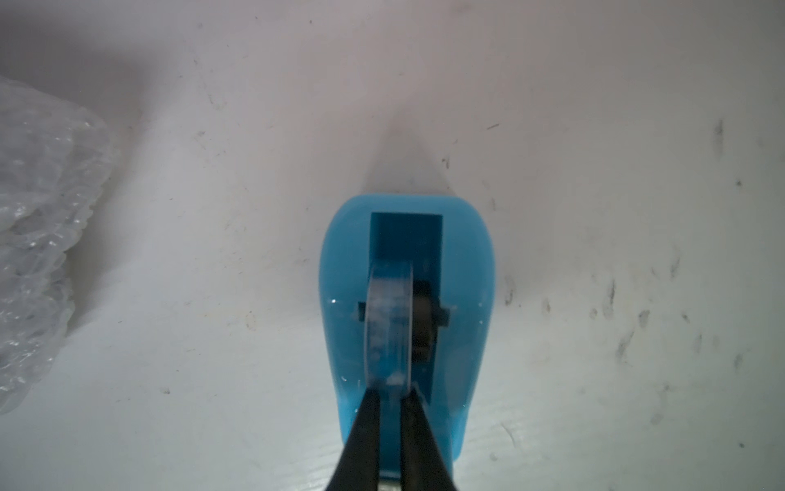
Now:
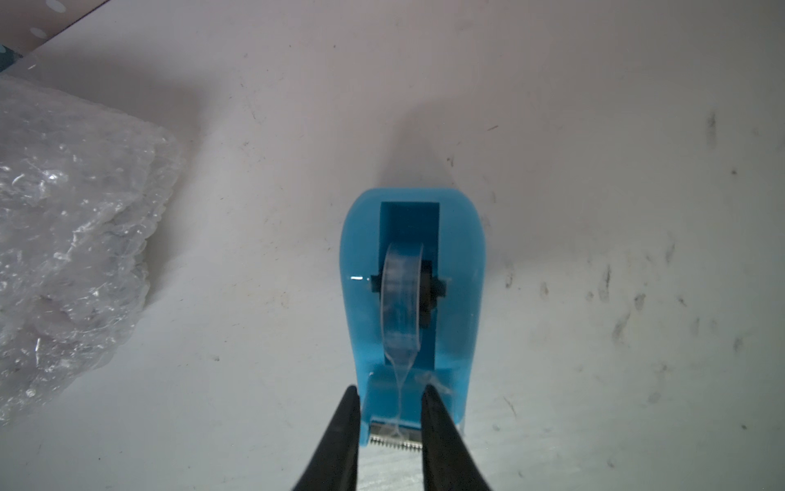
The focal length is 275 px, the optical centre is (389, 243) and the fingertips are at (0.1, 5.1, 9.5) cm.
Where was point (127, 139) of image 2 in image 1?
[29, 122]
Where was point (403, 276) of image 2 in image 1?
[396, 304]
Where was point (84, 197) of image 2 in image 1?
out of view
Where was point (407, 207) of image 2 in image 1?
[400, 217]
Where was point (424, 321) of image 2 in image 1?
[424, 356]
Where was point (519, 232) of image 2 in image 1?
[520, 244]
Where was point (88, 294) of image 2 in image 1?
out of view
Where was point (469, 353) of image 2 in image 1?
[472, 389]
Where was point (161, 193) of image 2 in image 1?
[86, 193]
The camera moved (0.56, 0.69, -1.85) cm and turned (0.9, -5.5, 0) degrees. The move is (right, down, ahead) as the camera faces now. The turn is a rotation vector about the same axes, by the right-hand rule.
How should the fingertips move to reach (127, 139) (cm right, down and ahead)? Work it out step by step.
Match in image 1: (29, 122)
Lens distortion: small
With the camera's turn undone = (29, 122) rotated by (-0.9, 5.5, 0) degrees = (95, 140)
Parallax in x = 95 - 127 = -32 px
Pixels from centre = 95 - 389 = -294 px
Depth = (focal length * move right - pixels from centre * move ahead) / parallax = (275 * 0.56 - (-294) * (-1.85)) / (-32) = (154 - 543.9) / (-32) = -389.9 / (-32) = 12.2 cm
Right of the camera: about -11.7 cm
Down from the camera: about -4.3 cm
Offset = (right, down, depth) - fingertips = (-11.7, -4.3, 12.2) - (0.1, 5.1, 9.5) = (-11.8, -9.4, 2.7) cm
Is that point where the fingertips would close? no
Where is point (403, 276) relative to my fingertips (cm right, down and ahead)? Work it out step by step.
Match in image 1: (396, 304)
Lens distortion: small
With the camera's turn undone = (396, 304) rotated by (-0.9, 5.5, 0) degrees = (423, 309)
Parallax in y = 309 - 276 = 33 px
Pixels from centre = 309 - 243 = 66 px
Depth = (focal length * move down - pixels from centre * move ahead) / parallax = (275 * 0.69 - 66 * (-1.85)) / 33 = (189.75 - (-122.1)) / 33 = 311.85 / 33 = 9.5 cm
Right of the camera = (x - centre x) * depth / focal length = (403 - 389) * 9.5 / 275 = 0.5 cm
Down from the camera = (y - centre y) * depth / focal length = (276 - 243) * 9.5 / 275 = 1.1 cm
Offset = (right, down, depth) - fingertips = (0.5, 1.1, 9.5) - (0.1, 5.1, 9.5) = (0.4, -4.0, 0.0) cm
Is that point where the fingertips would close? no
